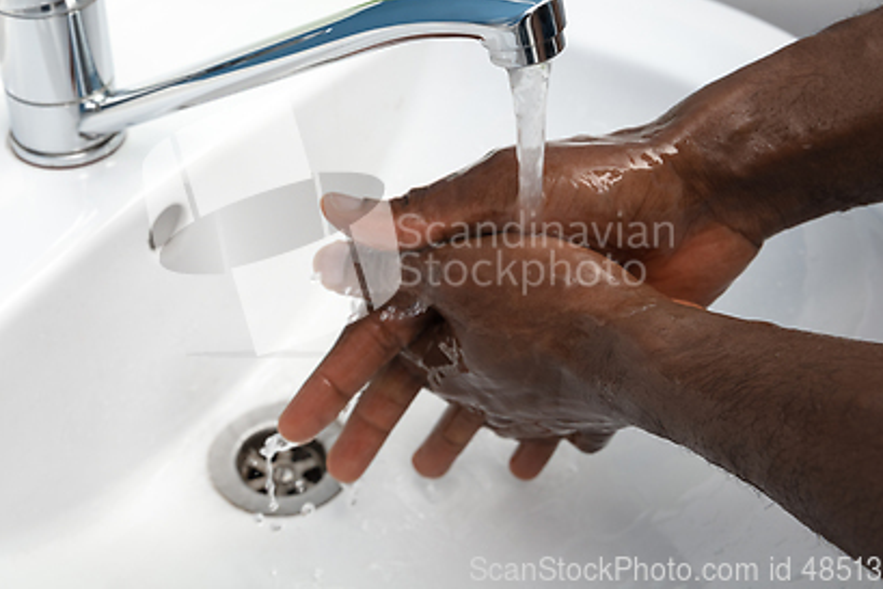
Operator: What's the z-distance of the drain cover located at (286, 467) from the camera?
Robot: 29.4in
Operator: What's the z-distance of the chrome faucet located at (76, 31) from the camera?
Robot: 25.2in
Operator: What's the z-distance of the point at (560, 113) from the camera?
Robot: 32.1in
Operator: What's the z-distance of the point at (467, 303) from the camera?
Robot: 26.5in
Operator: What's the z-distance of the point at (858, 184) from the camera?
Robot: 26.9in
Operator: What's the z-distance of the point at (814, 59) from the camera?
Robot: 27.5in
